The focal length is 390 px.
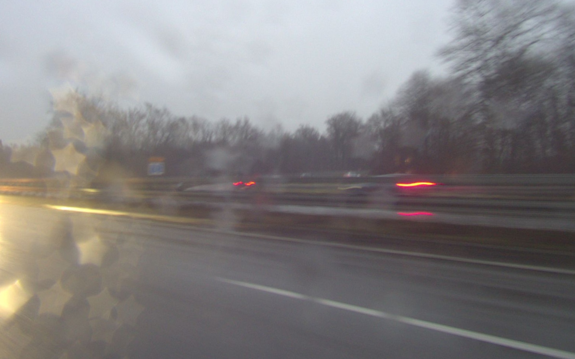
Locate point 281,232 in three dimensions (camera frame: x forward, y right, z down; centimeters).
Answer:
(1051, -20, 138)

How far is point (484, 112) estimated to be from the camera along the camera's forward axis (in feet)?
137

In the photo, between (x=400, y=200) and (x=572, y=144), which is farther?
(x=572, y=144)

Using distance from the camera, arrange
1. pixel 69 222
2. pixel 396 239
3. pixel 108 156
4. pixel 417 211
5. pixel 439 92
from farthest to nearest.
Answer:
pixel 108 156, pixel 439 92, pixel 69 222, pixel 417 211, pixel 396 239

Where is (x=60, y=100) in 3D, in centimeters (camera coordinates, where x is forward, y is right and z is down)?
(6915, -4275, -1447)

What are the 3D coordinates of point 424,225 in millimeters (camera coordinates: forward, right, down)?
(9178, 3046, 1010)

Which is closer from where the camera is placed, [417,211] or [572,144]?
[417,211]

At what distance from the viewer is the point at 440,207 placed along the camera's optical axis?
9137mm

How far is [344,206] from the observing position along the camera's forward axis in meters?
10.3

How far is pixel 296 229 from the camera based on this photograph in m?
10.2

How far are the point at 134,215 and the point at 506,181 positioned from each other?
1199cm

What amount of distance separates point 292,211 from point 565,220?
6327mm

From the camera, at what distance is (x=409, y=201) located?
9451mm

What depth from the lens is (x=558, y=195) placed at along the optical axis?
8.05 meters

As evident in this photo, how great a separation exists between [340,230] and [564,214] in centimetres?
431

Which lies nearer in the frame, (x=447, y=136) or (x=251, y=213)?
(x=251, y=213)

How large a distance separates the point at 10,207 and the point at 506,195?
2178 centimetres

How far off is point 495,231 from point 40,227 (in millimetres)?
11996

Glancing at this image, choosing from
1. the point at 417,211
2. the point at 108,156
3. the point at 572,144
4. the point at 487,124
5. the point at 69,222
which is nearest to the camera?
the point at 417,211

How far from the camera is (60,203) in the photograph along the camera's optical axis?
18617mm

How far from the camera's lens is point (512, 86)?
1658 inches

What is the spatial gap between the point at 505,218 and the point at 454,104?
3590 cm

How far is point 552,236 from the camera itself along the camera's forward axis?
25.6ft
